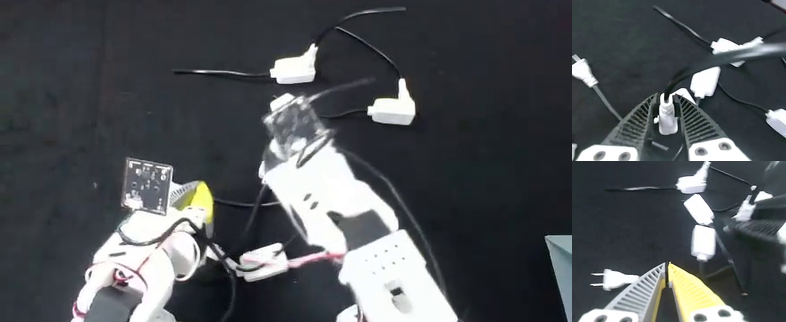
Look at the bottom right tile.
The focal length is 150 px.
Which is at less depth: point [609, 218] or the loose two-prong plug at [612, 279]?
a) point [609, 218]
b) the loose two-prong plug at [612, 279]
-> b) the loose two-prong plug at [612, 279]
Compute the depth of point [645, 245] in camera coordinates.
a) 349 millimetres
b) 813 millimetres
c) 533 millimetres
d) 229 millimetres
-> d) 229 millimetres
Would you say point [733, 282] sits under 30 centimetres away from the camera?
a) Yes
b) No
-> a) Yes
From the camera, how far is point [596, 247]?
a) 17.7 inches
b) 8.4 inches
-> b) 8.4 inches
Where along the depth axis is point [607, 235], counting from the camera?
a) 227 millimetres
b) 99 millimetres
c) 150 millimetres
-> a) 227 millimetres
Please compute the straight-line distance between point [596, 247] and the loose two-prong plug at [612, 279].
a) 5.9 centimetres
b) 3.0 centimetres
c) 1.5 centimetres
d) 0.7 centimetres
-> a) 5.9 centimetres
